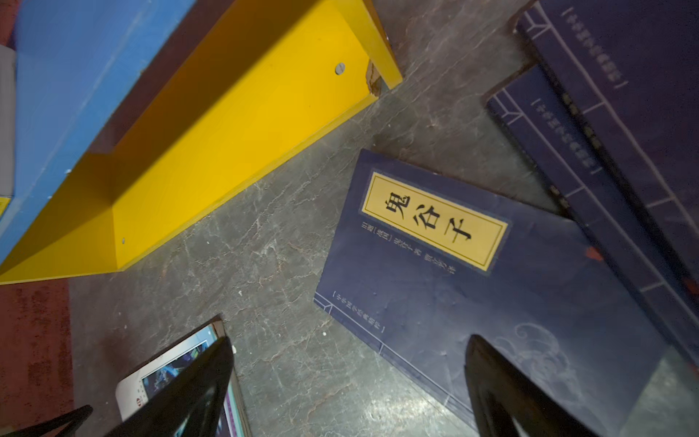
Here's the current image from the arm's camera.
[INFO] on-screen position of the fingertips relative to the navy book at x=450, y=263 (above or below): Below
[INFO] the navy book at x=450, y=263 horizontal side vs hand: Right
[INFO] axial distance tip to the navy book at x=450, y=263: 7 centimetres
